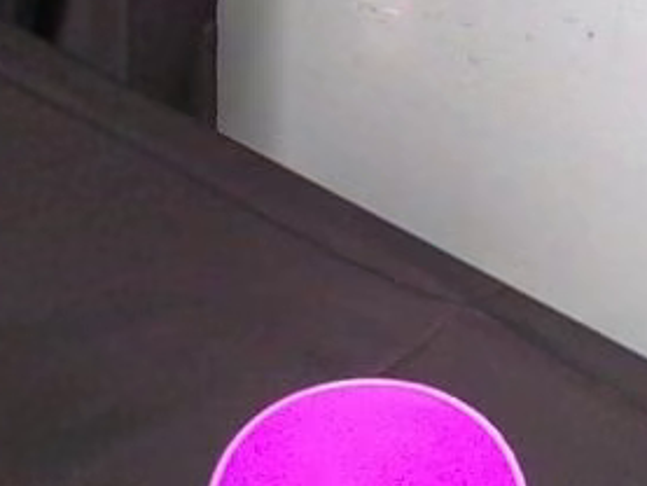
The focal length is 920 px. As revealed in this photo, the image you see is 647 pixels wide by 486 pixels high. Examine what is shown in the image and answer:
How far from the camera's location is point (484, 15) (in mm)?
769

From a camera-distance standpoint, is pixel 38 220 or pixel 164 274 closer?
pixel 164 274

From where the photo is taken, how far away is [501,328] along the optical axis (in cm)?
46.1

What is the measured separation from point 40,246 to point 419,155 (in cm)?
45.4

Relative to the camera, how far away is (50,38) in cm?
86.7

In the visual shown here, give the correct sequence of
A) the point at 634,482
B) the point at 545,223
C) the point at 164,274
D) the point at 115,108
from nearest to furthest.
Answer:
the point at 634,482 < the point at 164,274 < the point at 115,108 < the point at 545,223

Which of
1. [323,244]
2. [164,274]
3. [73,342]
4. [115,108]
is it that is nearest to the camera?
[73,342]

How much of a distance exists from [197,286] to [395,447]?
1.025 ft

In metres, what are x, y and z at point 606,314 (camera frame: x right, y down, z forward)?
(0.239, 0.061, 0.779)

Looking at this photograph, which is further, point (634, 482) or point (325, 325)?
point (325, 325)

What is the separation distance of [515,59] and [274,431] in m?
0.64

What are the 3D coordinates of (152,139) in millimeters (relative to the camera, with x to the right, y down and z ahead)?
(-114, -69, 620)

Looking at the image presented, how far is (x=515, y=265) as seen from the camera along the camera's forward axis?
0.83m

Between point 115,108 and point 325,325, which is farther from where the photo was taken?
point 115,108

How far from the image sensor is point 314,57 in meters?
0.94

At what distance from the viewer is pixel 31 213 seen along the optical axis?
1.744ft

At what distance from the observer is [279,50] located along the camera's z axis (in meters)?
0.97

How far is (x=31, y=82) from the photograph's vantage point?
0.68m

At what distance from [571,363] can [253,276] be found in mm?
169

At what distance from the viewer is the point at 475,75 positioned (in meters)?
0.80

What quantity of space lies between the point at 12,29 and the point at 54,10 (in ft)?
0.31

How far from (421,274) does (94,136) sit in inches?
9.99

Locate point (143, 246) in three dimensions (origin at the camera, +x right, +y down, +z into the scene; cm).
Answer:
(-10.0, 0.2, 50.9)
